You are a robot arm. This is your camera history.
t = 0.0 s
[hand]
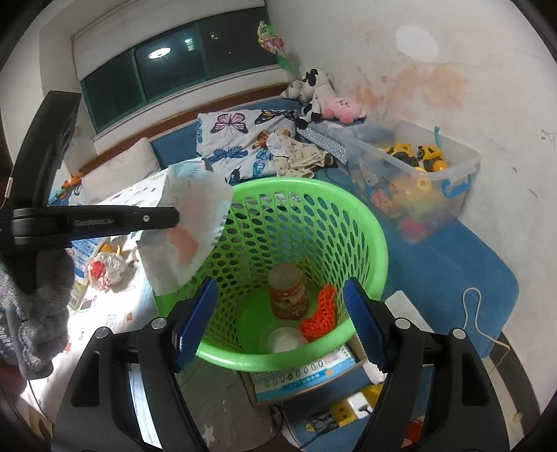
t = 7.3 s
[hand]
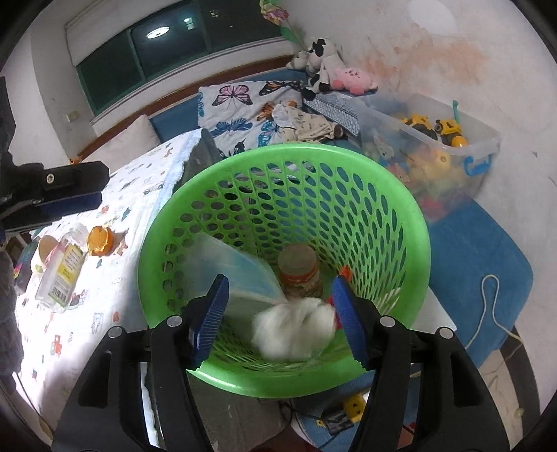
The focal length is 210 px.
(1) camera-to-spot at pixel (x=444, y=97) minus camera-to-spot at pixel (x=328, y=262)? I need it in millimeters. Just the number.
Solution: 87
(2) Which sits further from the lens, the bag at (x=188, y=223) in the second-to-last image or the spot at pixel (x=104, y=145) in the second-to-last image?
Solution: spot at pixel (x=104, y=145) in the second-to-last image
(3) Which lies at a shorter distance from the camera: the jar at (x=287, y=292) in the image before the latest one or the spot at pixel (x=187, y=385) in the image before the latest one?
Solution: spot at pixel (x=187, y=385) in the image before the latest one
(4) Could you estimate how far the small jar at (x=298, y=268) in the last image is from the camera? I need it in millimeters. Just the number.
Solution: 292
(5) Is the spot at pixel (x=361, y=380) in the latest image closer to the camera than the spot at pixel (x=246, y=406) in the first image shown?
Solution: No
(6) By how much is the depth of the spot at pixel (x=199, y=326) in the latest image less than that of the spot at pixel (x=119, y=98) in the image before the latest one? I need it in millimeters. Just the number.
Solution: 1358
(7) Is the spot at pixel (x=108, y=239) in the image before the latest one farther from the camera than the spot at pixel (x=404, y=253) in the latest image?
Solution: Yes
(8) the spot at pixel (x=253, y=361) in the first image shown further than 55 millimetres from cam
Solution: Yes
